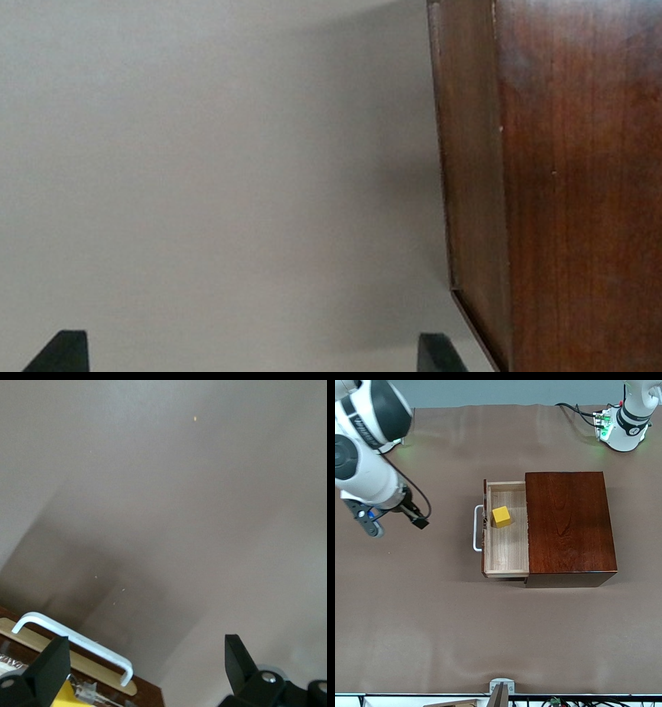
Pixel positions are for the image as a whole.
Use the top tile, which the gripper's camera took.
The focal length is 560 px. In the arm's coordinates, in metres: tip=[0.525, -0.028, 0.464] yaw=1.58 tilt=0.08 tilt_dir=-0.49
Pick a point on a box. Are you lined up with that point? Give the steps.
Box: pixel (602, 175)
Going straight down, the gripper lands at: (295, 140)
Error right in the image: about 0.231 m
Error up in the image: about 0.000 m
Image right, in the arm's axes = (cos(yaw), sin(yaw)) = (cos(1.58), sin(1.58)) = (-0.009, 1.000)
Image up, in the arm's axes = (-sin(yaw), cos(yaw)) = (-1.000, -0.009)
Move = error right * image right + error up * image up = 0.231 * (-0.009, 1.000) + 0.000 * (-1.000, -0.009) = (-0.002, 0.231) m
Target = tip + move = (0.525, -0.028) + (-0.002, 0.231) = (0.523, 0.203) m
Length of the move = sqrt((-0.002)^2 + 0.231^2) = 0.231 m
Lined up (within 0.02 m)? 0.231 >= 0.02, so no
